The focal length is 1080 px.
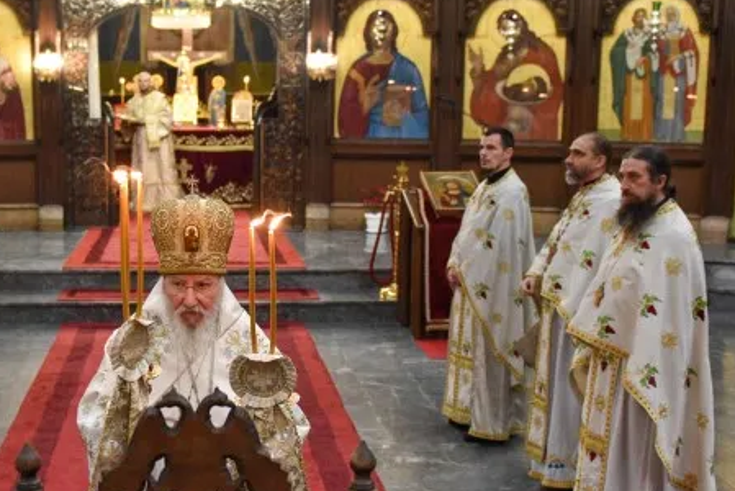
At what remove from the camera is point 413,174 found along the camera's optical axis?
16288mm

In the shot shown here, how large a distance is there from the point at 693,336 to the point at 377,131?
11.2 m

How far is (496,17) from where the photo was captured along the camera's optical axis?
16.3 meters

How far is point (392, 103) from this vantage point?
16.5 metres

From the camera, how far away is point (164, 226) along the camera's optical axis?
3585 mm

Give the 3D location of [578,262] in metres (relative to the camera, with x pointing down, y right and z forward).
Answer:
(0.11, 1.25, 6.74)

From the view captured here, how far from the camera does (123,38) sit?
59.4 feet

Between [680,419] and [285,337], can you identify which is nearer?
[680,419]

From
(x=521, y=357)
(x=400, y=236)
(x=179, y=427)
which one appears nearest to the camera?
(x=179, y=427)

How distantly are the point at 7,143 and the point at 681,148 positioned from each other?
9672 millimetres

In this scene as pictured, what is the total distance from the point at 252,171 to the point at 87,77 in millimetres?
2899

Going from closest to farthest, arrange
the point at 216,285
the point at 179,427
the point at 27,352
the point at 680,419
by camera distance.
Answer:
the point at 179,427 → the point at 216,285 → the point at 680,419 → the point at 27,352

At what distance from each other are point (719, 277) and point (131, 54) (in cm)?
1008

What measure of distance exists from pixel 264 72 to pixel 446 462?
12.3 m

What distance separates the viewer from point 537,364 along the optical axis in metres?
7.25

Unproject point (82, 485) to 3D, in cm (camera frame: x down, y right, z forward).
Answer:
(154, -182, 667)

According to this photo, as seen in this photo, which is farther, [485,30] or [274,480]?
[485,30]

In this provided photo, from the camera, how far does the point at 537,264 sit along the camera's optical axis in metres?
7.21

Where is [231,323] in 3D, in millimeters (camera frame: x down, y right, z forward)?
(281, -491, 3852)

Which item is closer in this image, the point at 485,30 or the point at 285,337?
the point at 285,337

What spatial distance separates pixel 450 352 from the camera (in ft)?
27.2

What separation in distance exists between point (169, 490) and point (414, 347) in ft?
27.5

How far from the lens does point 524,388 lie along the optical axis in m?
8.35
